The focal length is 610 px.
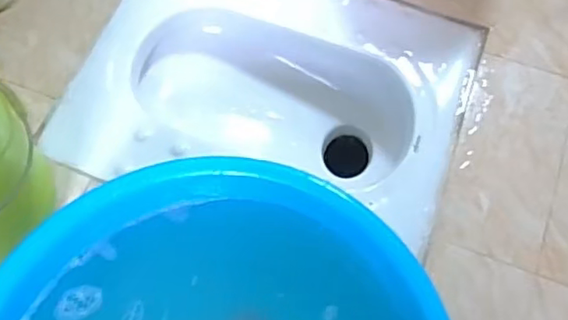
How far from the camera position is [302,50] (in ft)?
3.116

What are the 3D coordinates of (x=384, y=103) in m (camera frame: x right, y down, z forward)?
(0.155, -0.087, 0.922)

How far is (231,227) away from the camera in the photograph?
27.48 inches

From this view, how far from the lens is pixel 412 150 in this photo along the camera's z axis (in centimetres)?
85.2

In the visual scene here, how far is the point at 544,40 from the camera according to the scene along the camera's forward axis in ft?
2.882

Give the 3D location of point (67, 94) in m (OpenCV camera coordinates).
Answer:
(-0.314, -0.097, 0.897)

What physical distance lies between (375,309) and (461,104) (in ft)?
1.163

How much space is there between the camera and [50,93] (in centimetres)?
90.7

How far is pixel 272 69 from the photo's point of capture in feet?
3.168

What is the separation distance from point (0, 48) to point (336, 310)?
2.088ft

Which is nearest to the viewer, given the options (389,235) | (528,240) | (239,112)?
(389,235)

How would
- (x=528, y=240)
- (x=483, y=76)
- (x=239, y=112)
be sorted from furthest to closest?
(x=239, y=112)
(x=483, y=76)
(x=528, y=240)

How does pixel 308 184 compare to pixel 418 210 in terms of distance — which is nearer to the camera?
pixel 308 184

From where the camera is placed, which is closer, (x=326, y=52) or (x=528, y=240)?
(x=528, y=240)

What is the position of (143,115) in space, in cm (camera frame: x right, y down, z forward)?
(-20.1, -6.4, 88.2)

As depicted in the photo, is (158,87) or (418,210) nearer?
(418,210)

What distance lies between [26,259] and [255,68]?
45.9 cm

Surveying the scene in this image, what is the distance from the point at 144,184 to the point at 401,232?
0.349m

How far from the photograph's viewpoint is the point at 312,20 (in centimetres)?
93.4

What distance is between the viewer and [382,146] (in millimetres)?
963

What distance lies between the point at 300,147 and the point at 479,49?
12.70 inches

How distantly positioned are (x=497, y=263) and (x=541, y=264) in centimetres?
5.7

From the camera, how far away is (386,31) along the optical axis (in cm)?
90.9
